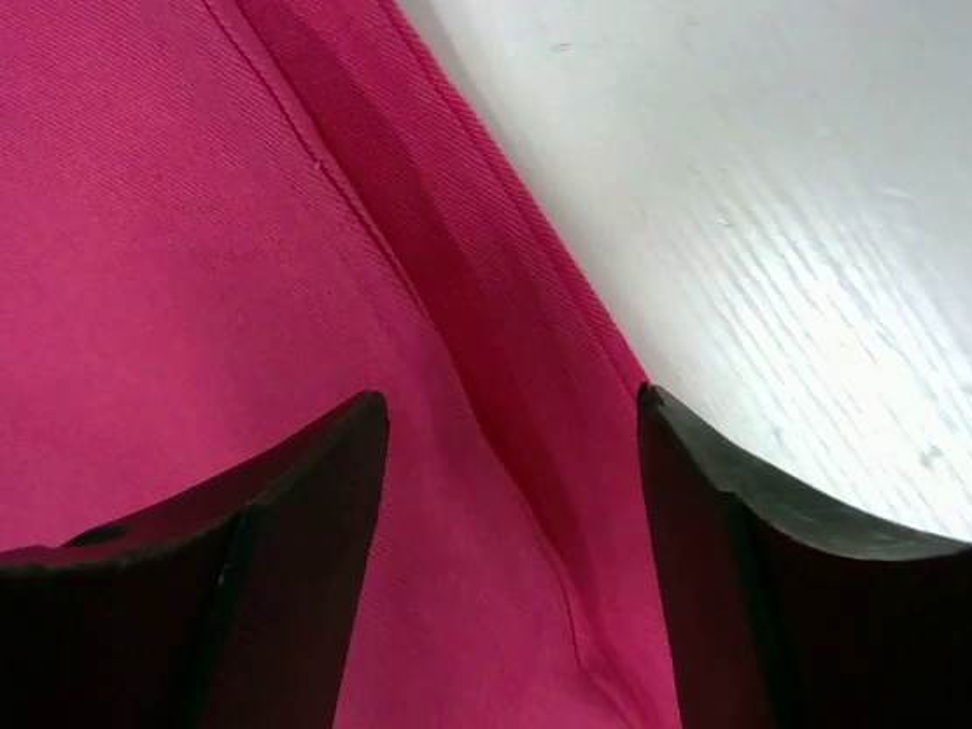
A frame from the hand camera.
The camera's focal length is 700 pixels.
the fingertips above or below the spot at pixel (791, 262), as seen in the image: below
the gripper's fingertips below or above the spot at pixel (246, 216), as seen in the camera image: below
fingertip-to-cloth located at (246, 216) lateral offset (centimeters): left by 7.4
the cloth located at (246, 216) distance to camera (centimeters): 18.9
